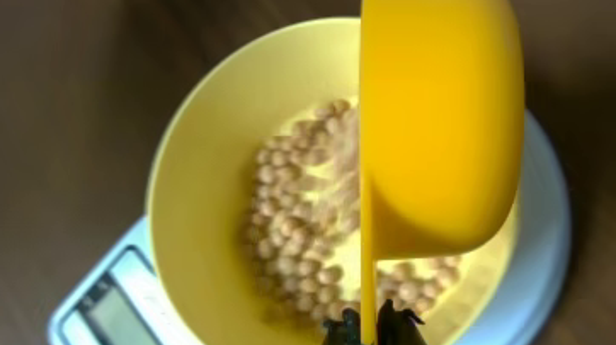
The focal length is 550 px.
Of the point at <191, 286> and the point at <564, 335>, the one in front from the camera's view is the point at <191, 286>.
Going straight from the point at <334, 121> to the point at <131, 39> covers 16 cm.
The distance from the camera to the point at <131, 39> is 32 cm.
